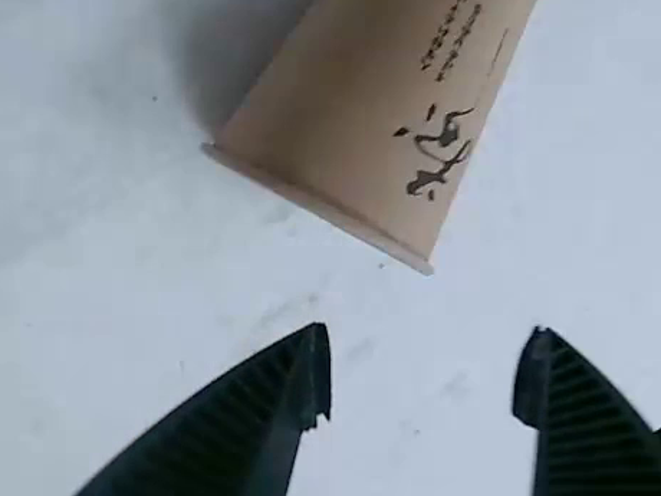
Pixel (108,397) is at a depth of 9.0 in.
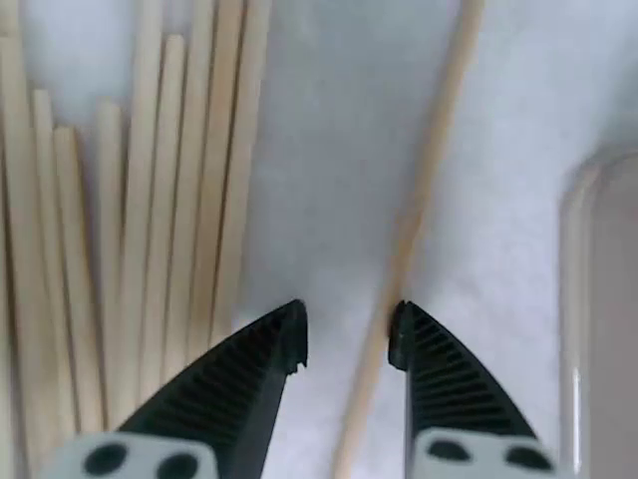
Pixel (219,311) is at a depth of 5.5 in.
